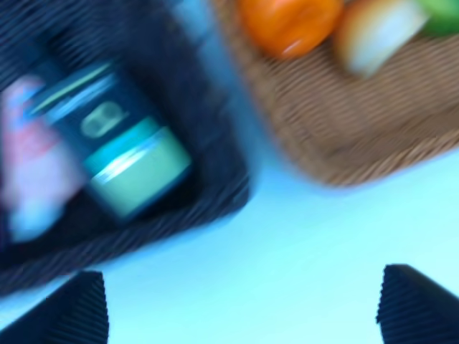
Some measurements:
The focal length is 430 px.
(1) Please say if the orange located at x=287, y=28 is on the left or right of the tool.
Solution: right
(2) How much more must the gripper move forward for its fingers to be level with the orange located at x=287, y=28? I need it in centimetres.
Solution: 22.6 centimetres
